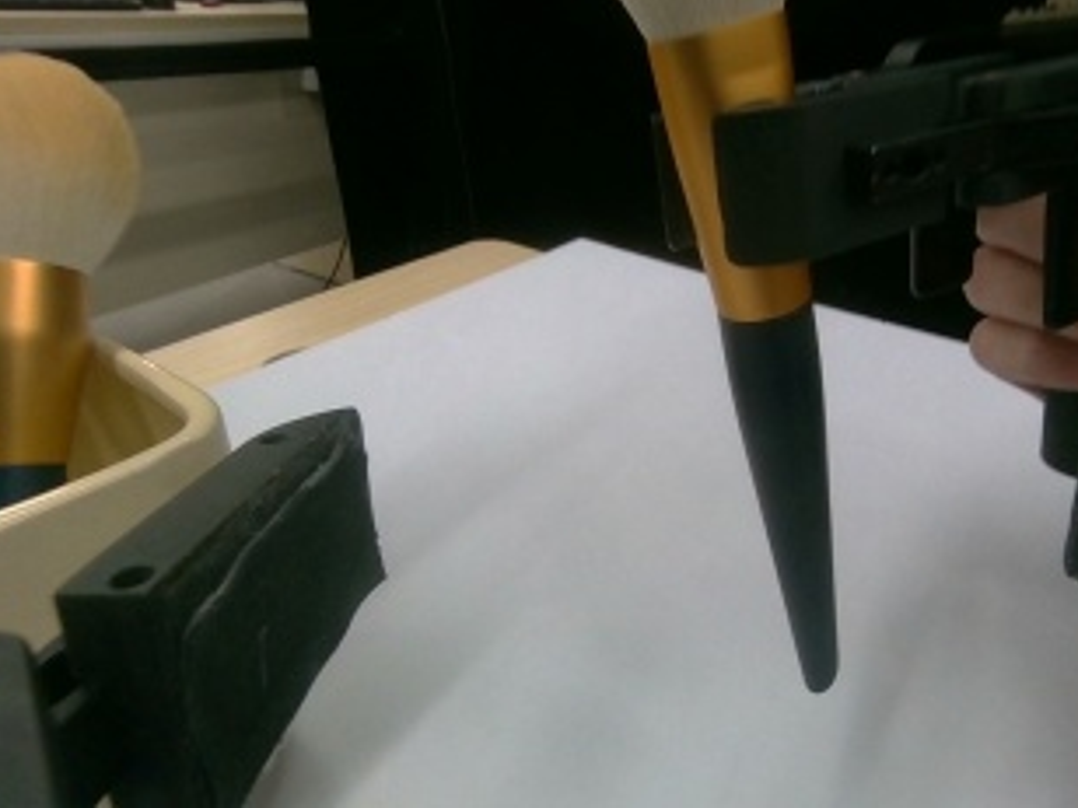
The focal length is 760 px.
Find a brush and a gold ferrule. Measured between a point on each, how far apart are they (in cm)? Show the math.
Brush: at (26, 162), depth ≈ 16.3 cm
Gold ferrule: at (26, 344), depth ≈ 16.8 cm
Difference in the image plane ≈ 3.9 cm
Depth difference = 16.8 - 16.3 = 0.5 cm
Total distance = √(difference in the image plane² + depth difference²) = √(3.9² + 0.5²) = 3.9 cm
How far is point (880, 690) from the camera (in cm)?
24.6
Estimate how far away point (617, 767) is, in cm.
21.6
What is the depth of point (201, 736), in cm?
6.1
